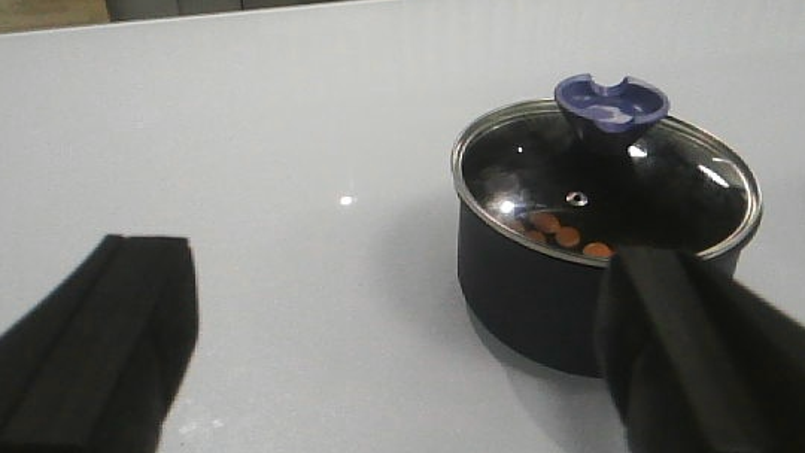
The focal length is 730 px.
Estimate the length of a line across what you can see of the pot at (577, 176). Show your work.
Real size ≈ 17.8 cm
Opposite edges: (466, 301), (695, 127)
Size in pixels = √((695 - 466)² + (301 - 127)²) = 288 px
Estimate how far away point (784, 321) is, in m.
0.084
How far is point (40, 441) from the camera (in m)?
0.069
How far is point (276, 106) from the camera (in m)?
0.681
